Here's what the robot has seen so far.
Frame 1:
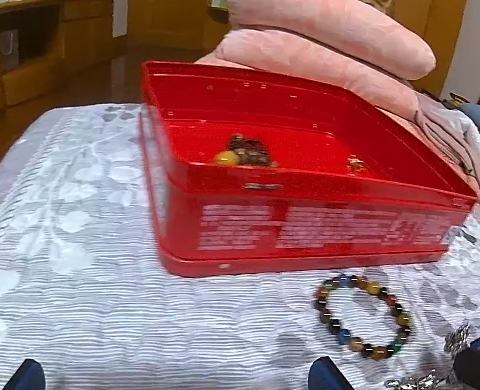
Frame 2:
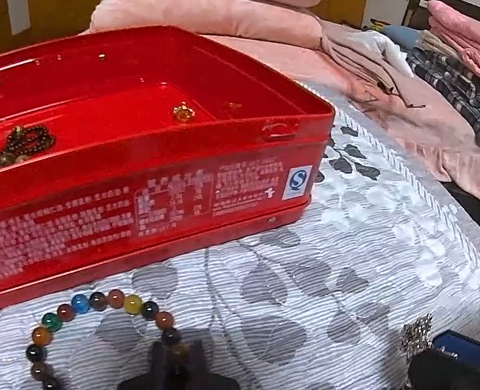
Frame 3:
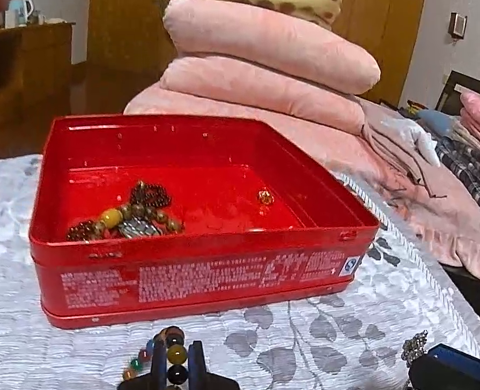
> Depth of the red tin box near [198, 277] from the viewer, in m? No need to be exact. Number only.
0.19
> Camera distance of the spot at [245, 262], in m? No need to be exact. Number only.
0.20
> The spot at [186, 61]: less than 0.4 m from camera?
No.
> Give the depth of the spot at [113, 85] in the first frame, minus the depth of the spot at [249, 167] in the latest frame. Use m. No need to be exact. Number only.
1.55
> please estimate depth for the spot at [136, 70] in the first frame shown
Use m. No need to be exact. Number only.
2.41
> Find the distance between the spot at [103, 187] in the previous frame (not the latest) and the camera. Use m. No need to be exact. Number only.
0.11
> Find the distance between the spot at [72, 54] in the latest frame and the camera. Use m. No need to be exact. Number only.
3.14
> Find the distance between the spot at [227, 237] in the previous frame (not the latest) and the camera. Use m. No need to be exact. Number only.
0.16
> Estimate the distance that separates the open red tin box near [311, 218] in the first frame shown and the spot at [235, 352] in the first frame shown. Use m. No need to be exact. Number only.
0.08
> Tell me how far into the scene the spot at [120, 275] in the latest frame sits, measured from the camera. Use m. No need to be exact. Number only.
0.17
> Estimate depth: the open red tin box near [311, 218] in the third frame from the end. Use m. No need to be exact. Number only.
0.17
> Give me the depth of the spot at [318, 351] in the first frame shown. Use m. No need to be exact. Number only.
0.15
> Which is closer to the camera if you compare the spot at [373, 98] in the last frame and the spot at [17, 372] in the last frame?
spot at [17, 372] in the last frame
